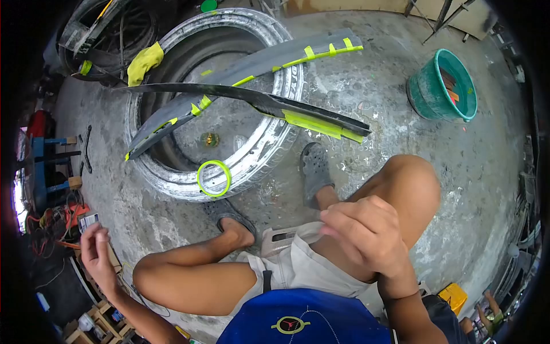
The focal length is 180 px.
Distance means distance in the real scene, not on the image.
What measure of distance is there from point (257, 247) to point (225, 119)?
1.803 feet

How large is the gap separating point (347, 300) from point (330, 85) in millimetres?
699

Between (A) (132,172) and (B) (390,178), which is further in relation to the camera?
(A) (132,172)

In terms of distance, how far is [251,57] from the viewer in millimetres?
359

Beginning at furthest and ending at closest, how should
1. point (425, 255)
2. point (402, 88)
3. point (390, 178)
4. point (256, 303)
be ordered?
point (425, 255) → point (402, 88) → point (256, 303) → point (390, 178)

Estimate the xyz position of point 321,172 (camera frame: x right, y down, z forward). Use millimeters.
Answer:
(131, -27, 578)

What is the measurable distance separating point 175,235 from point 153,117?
2.000 ft

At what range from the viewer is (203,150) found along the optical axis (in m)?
0.67

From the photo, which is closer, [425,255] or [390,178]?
[390,178]

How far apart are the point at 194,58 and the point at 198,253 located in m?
0.77

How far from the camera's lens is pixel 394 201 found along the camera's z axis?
0.21 metres

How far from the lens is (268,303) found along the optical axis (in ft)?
1.04

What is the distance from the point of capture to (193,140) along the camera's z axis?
66.4 centimetres

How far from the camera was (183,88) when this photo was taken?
0.33 m

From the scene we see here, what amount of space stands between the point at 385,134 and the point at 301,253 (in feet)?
1.82

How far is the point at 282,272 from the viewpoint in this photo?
0.39 meters

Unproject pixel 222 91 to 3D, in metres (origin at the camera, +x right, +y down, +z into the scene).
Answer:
(-0.125, -0.190, 0.327)

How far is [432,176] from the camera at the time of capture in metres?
0.19

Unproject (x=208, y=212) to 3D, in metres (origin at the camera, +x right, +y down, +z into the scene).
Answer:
(-0.297, 0.132, 0.668)

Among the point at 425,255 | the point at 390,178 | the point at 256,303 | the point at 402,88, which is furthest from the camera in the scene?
the point at 425,255

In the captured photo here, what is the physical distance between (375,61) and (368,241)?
0.76m

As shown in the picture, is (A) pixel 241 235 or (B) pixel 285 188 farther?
(B) pixel 285 188

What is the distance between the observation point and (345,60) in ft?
1.84
